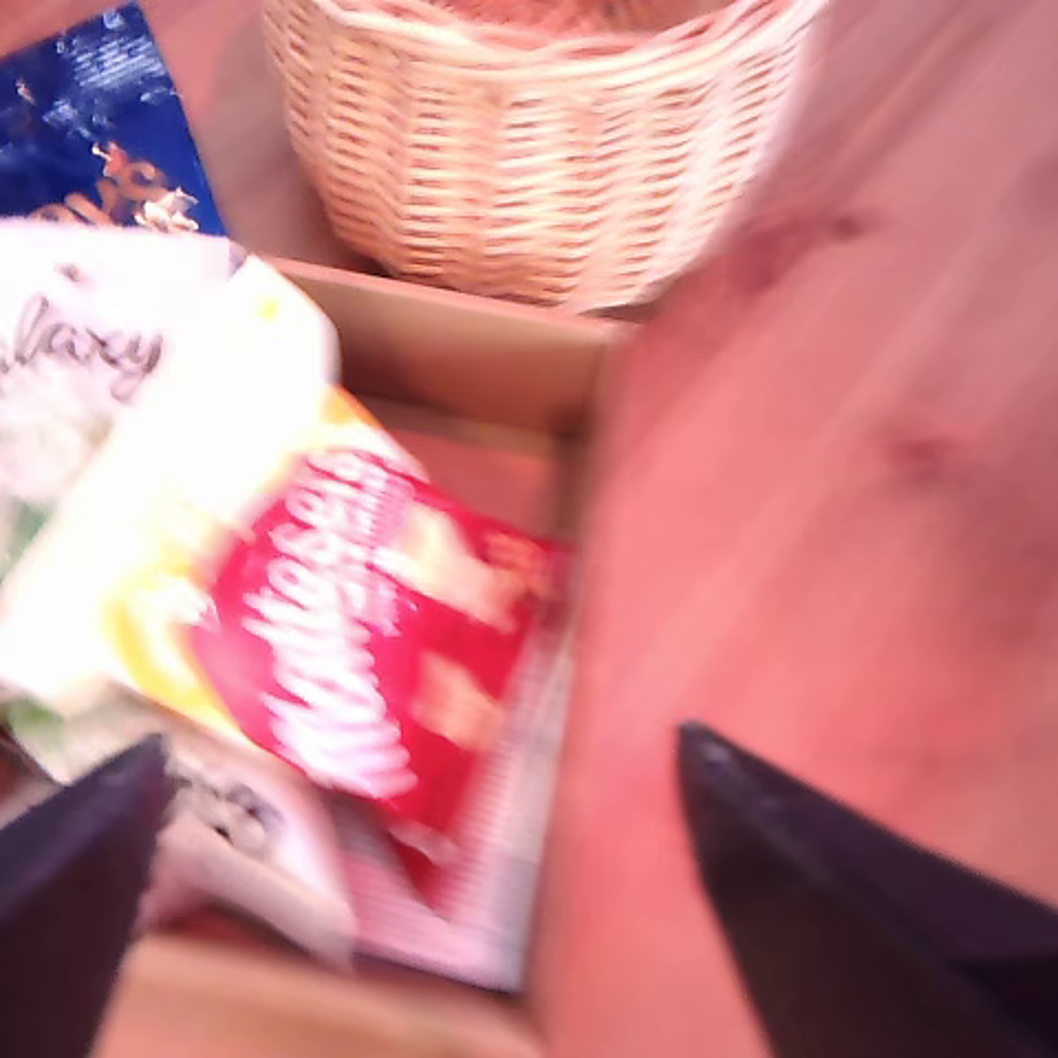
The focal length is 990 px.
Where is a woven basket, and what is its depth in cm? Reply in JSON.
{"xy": [545, 155], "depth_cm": 29.5}
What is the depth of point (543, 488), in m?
0.358
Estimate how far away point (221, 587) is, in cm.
26.5
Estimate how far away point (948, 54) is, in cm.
44.4
